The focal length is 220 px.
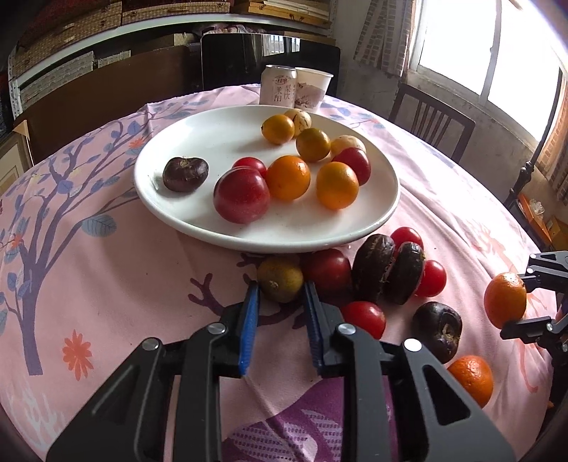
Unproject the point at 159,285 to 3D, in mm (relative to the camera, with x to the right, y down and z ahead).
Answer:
(-80, 34, 126)

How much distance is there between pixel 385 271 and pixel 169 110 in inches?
17.17

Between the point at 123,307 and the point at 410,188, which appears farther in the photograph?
the point at 410,188

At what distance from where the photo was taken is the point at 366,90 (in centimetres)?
121.1

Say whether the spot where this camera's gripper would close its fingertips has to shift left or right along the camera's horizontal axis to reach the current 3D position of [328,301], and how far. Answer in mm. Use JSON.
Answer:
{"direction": "right", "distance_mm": 30}

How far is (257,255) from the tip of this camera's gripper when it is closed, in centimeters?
3.3

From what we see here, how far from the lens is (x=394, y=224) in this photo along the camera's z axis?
0.20 meters

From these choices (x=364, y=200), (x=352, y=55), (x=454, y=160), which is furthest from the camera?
(x=352, y=55)

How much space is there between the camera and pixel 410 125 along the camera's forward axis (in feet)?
2.44

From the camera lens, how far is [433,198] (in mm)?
232

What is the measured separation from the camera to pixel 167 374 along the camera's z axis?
6.0 cm

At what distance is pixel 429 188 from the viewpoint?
0.803 ft

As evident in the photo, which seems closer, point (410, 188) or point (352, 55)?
point (410, 188)

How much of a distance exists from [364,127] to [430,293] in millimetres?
324

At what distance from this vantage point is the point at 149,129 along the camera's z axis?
27.1 centimetres

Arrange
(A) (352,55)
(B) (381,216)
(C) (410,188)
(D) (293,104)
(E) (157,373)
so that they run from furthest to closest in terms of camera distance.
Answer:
(A) (352,55), (D) (293,104), (C) (410,188), (B) (381,216), (E) (157,373)

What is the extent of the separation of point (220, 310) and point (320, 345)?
7.1cm

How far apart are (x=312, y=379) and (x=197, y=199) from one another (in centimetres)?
15.8

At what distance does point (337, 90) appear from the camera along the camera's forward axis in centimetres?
134.2

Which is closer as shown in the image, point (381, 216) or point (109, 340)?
point (109, 340)

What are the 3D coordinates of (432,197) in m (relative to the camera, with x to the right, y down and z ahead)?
(0.198, -0.047, 0.232)

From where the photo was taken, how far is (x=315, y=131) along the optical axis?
21.1 cm

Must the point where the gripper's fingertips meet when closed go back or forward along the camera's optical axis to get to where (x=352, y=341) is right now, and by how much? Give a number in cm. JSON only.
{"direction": "back", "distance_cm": 6.1}

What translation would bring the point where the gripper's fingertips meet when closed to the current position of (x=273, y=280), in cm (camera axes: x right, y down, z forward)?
(-0.4, -1.0, -1.3)

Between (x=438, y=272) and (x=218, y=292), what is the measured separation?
0.16 metres

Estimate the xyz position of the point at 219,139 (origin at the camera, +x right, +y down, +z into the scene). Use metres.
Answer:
(-0.076, -0.118, 0.247)

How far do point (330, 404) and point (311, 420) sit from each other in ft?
0.05
